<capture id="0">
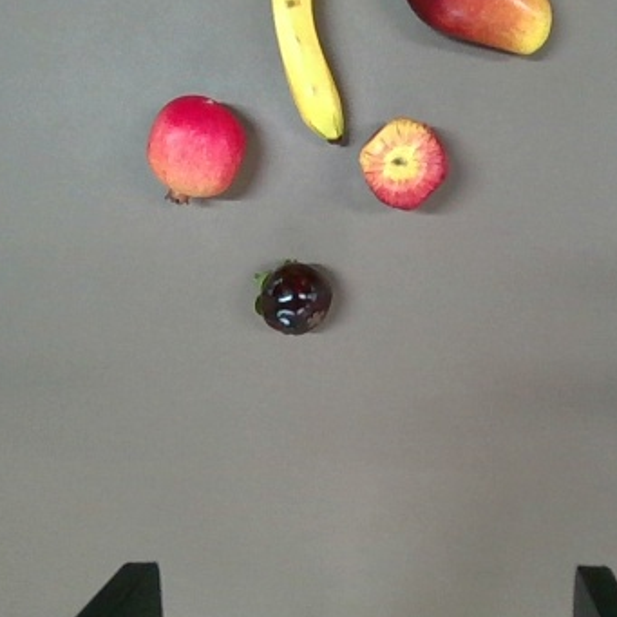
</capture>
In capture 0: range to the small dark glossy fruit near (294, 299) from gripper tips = 43 cm
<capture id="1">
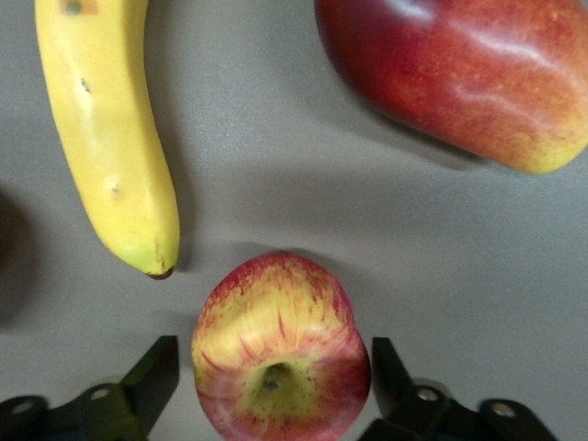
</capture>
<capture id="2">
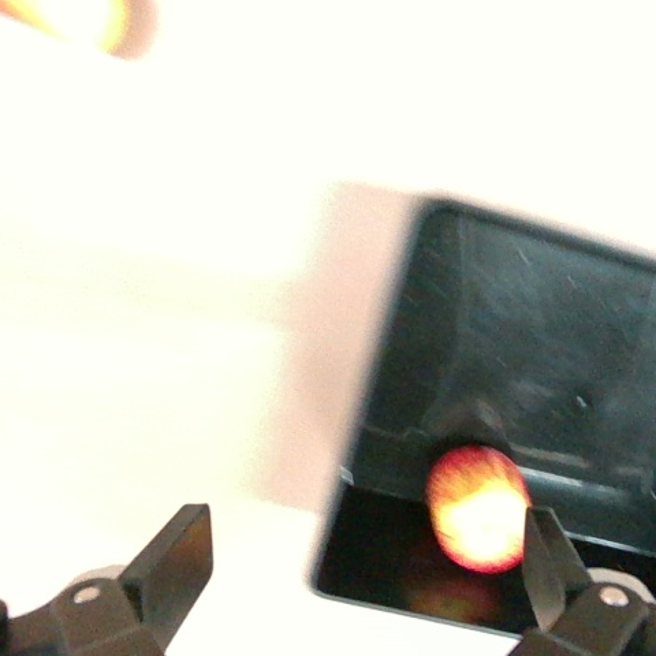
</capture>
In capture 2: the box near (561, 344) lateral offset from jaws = 12 cm right
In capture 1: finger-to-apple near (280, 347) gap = 5 cm
